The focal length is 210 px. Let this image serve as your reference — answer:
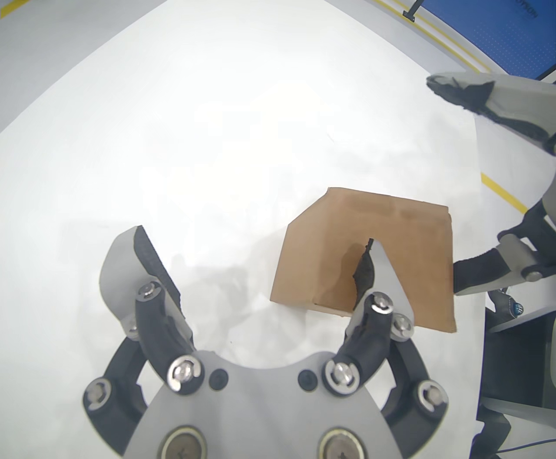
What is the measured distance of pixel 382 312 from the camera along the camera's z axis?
75 mm

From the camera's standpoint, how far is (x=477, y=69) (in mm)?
1844

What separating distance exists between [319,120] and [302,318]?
25.2 centimetres

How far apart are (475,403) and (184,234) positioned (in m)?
0.395

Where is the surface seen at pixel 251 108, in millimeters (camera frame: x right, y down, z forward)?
(-18, -152, 251)

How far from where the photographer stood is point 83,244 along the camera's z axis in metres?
0.162

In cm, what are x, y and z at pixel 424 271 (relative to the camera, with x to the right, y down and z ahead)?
(10.2, 2.5, 13.0)

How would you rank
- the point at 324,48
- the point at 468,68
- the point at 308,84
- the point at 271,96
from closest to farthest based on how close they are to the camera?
the point at 271,96 → the point at 308,84 → the point at 324,48 → the point at 468,68

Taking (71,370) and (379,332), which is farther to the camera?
(71,370)

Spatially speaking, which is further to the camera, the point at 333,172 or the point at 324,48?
the point at 324,48

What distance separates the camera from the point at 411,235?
0.139 meters

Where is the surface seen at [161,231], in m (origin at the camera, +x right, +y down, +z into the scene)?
(-0.092, -0.002, 0.183)

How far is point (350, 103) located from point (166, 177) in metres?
0.290

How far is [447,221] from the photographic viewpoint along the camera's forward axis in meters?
0.144

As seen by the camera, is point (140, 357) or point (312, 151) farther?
point (312, 151)

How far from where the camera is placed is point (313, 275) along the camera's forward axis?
13.4cm

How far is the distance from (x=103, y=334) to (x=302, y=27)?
502mm

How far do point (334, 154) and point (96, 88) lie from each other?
278 mm

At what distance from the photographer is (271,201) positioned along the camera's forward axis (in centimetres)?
22.3

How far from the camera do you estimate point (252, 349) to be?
17.7 cm

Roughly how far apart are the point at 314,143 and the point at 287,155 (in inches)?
1.85

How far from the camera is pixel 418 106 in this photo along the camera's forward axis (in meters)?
0.364

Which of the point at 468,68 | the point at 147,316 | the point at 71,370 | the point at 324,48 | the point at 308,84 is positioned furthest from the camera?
the point at 468,68
